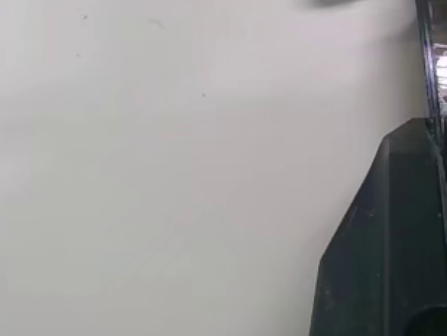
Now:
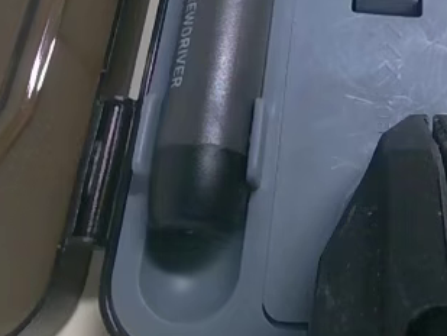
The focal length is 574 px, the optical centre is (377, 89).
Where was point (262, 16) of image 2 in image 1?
out of view
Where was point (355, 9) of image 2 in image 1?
out of view
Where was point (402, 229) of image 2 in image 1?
on the gripper
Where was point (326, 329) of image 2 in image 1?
on the gripper
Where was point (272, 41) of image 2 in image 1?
out of view
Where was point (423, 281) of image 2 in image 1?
on the gripper
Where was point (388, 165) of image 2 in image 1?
on the gripper
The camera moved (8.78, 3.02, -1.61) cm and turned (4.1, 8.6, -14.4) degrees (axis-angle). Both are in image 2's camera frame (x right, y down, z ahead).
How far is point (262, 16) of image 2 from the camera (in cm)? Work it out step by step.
Same point in image 1: out of view, so can't triangulate
Depth ≈ 11.0 cm
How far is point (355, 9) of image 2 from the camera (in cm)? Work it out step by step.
Same point in image 1: out of view, so can't triangulate
Depth ≈ 12.1 cm
